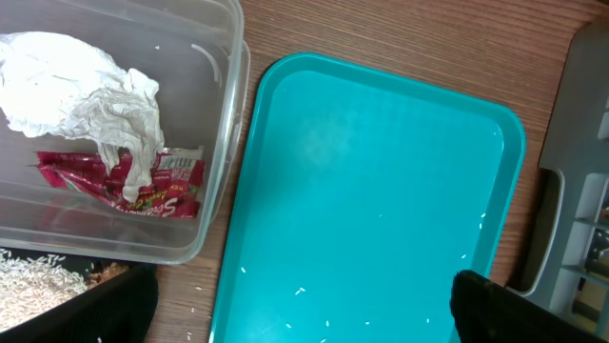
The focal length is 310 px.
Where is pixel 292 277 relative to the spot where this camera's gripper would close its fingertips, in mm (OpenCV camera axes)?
(-13, 80, 239)

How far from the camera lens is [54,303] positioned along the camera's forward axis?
0.943 feet

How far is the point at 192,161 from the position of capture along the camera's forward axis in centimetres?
28.0

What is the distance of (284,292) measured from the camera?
1.099 feet

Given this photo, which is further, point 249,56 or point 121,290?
point 249,56

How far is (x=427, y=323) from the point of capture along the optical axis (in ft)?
1.225

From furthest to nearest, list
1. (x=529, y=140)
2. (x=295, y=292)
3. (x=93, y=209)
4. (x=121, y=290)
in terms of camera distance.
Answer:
(x=529, y=140)
(x=295, y=292)
(x=93, y=209)
(x=121, y=290)

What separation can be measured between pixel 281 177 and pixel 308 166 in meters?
0.031

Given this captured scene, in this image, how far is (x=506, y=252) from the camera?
383 millimetres

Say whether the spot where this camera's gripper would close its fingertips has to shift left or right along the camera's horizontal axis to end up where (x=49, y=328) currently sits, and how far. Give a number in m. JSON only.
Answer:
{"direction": "left", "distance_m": 0.047}

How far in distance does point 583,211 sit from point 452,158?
14.2 centimetres

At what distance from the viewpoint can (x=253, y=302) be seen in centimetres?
33.0

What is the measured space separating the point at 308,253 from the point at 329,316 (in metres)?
0.080

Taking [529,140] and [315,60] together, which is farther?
[529,140]

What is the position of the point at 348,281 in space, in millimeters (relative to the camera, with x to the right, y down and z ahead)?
(48, 122, 346)

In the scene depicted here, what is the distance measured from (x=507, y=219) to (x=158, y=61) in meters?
0.425

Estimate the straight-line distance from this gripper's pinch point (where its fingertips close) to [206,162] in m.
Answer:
0.216

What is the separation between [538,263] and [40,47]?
0.531 meters

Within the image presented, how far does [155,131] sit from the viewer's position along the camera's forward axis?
27.3cm

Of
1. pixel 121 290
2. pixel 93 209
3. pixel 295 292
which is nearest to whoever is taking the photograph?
pixel 121 290

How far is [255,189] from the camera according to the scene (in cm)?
31.5

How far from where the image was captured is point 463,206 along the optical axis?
36.0 centimetres

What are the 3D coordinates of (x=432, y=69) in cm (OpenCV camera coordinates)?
(13.7, -11.2, 33.3)

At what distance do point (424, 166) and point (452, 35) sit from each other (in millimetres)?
144

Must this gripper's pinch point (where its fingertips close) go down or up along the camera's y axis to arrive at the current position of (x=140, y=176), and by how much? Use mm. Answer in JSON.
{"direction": "up", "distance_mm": 30}

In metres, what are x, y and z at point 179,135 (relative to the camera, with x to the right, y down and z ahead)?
(-0.119, -0.035, 0.290)

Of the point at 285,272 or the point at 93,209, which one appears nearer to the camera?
the point at 93,209
